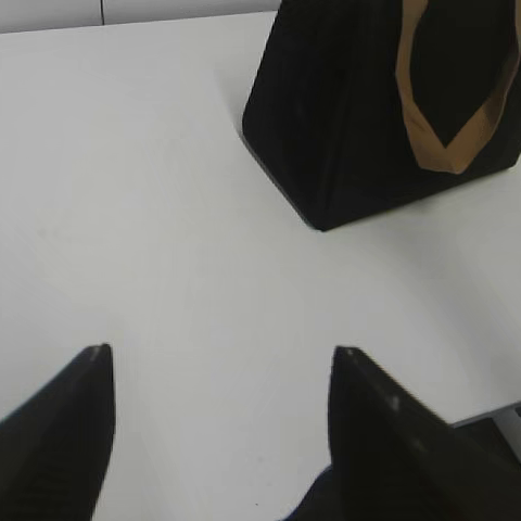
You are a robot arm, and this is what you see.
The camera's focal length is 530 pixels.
[request] What is the fingertip distance to the black bag at pixel (327, 129) in inches? Just the number.
[reply] 13.1
